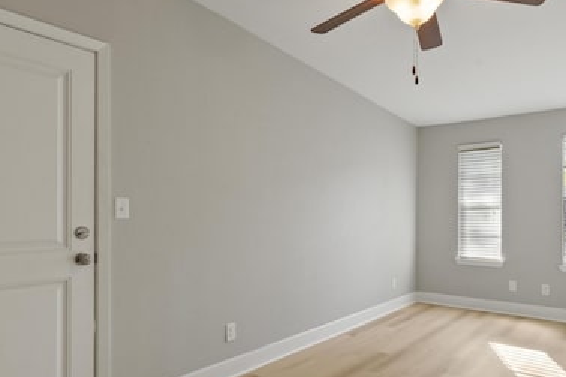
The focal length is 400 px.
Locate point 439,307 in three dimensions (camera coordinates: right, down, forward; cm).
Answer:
(208, 158, 499)

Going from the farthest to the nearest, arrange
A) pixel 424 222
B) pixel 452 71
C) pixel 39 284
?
1. pixel 424 222
2. pixel 452 71
3. pixel 39 284

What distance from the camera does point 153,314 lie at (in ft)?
8.64

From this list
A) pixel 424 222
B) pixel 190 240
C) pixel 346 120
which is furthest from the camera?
pixel 424 222

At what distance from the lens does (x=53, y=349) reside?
89.9 inches

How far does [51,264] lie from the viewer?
230 centimetres

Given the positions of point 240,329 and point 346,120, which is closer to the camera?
point 240,329

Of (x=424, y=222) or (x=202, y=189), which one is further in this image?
(x=424, y=222)

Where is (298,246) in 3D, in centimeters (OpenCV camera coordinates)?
(16, 52, 362)

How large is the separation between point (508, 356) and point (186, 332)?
2631 mm

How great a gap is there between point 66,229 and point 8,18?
1042 mm

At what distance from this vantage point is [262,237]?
10.9 feet

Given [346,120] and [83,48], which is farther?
[346,120]

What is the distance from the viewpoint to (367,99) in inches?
181

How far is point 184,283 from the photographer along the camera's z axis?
9.20 feet

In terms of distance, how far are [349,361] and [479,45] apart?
277cm

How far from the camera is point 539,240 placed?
4394 mm

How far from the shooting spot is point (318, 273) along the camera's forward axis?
3810mm

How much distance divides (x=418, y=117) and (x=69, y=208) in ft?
13.7

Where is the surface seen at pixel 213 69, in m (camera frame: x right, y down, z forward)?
(-0.46, -0.84, 3.06)

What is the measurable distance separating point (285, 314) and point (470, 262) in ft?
9.39

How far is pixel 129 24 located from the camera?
264cm

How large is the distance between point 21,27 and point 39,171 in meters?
0.69
